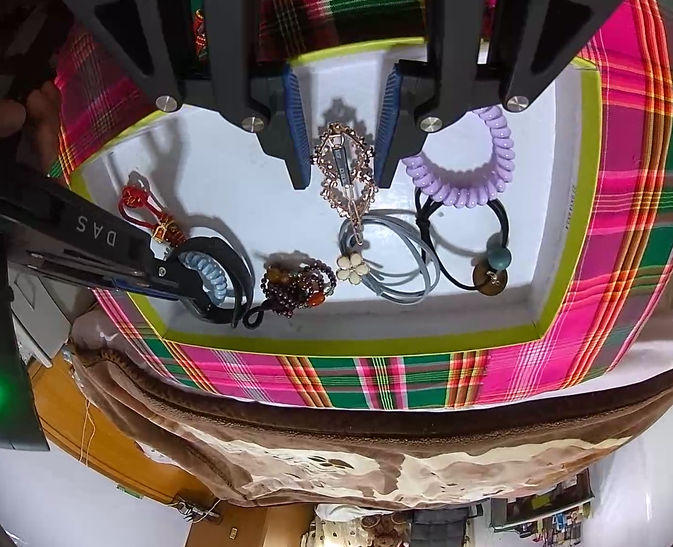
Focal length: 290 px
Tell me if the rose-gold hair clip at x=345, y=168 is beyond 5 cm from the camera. Yes
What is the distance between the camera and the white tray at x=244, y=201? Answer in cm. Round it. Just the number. 15
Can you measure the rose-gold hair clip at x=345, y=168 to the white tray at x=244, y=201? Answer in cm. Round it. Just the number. 6
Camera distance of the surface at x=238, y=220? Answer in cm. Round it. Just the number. 16
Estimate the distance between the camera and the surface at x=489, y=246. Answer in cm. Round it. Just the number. 14
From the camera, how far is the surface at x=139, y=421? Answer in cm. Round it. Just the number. 68
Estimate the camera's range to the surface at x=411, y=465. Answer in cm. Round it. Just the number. 58
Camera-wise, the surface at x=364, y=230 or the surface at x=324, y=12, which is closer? surface at x=324, y=12
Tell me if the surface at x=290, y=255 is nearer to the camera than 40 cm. Yes
